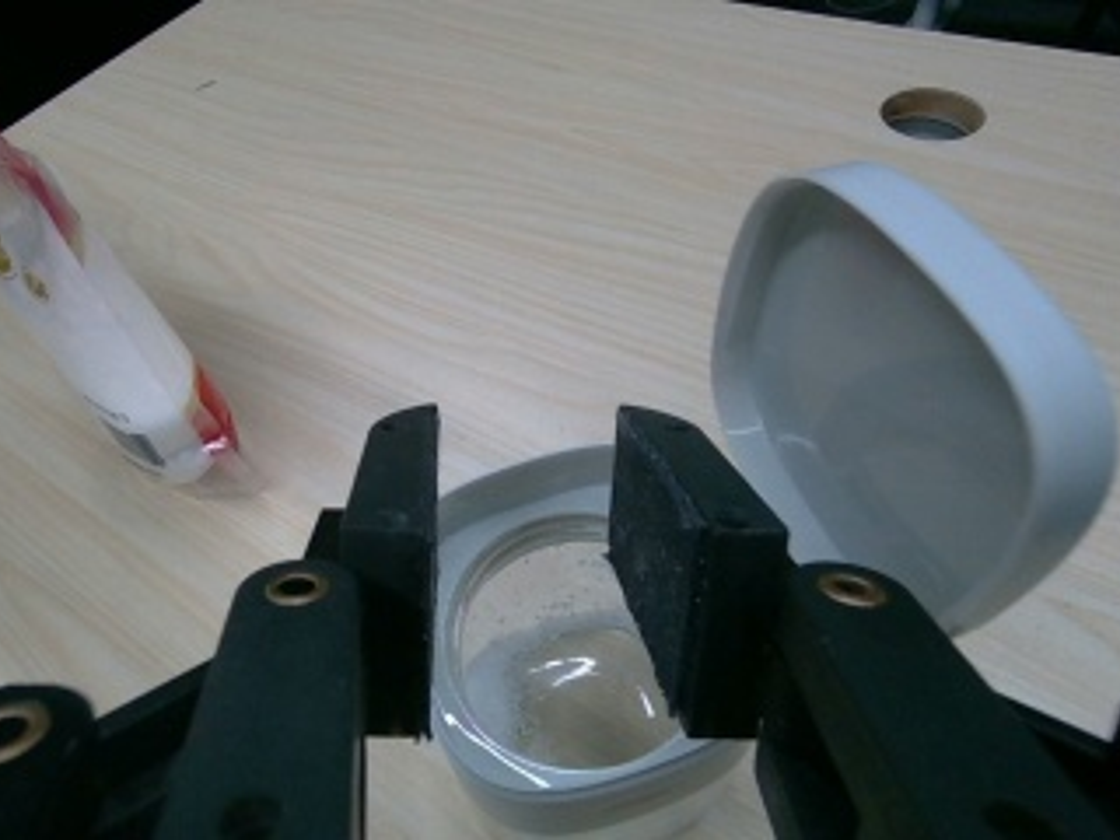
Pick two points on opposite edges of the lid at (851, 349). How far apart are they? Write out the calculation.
Actual size ~ 7.5 cm
Endpoints: (742, 229), (1048, 566)
Size in pixels = sqrt((1048 - 742)**2 + (566 - 229)**2) = 455 px
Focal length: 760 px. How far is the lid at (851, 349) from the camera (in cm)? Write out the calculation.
Distance from the camera = focal length * actual size / size in pixels = 760 * 7.5 / 455 = 12.5 cm
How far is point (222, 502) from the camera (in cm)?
31.7
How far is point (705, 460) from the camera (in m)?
0.089
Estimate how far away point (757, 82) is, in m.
0.441
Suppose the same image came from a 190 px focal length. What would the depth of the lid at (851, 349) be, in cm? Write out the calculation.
Distance from the camera = focal length * actual size / size in pixels = 190 * 7.5 / 455 = 3.1 cm
